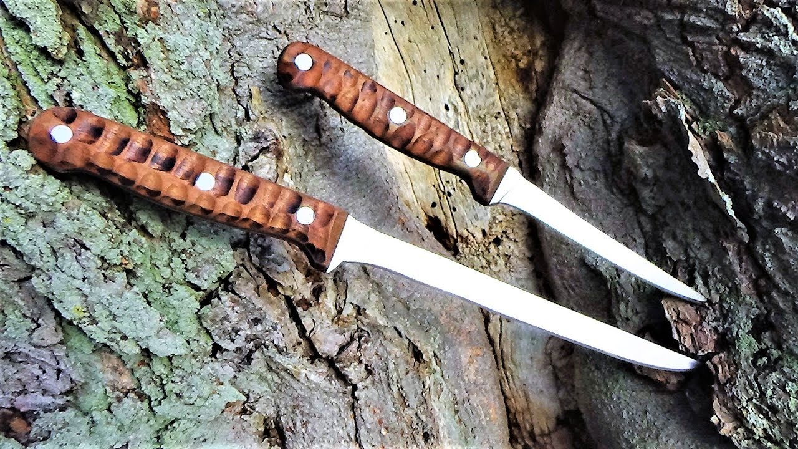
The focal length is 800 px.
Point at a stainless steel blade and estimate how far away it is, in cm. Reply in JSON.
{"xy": [497, 295], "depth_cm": 32.5}
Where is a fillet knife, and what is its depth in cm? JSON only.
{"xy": [301, 223], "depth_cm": 30.5}
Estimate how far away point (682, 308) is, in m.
0.348
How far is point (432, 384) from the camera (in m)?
0.371
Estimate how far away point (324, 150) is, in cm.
35.3
